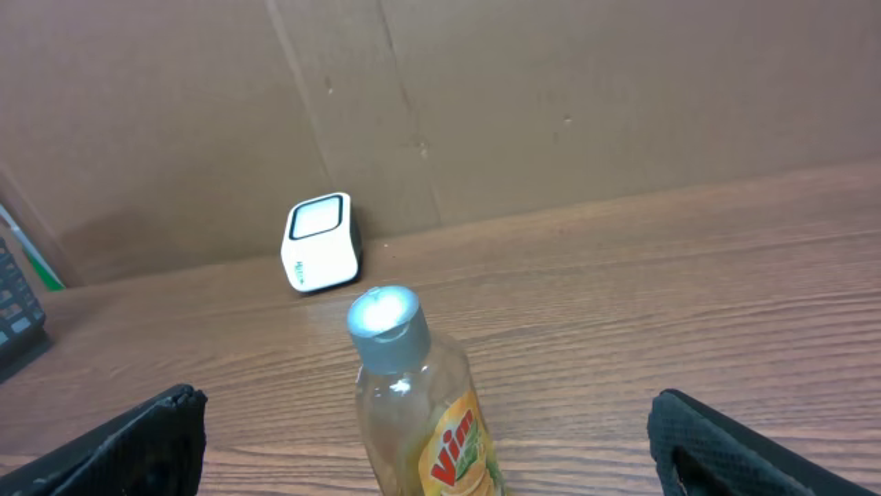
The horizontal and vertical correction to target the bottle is 0.007m left and 0.071m down.
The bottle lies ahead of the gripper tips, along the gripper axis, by 0.068m.
